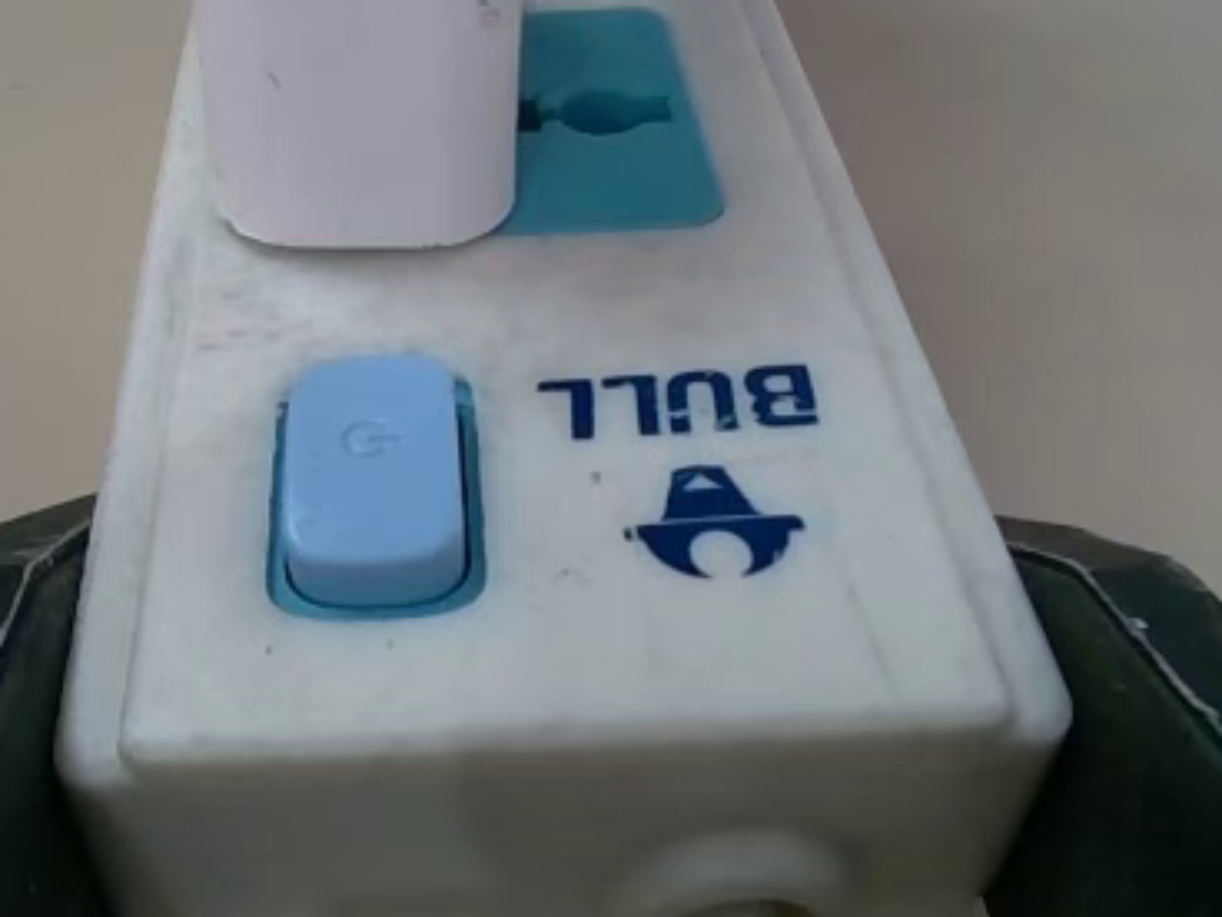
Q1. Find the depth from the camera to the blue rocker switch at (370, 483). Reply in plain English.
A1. The camera is separated from the blue rocker switch at (370, 483) by 7.6cm.

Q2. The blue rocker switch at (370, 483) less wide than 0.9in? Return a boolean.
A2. True

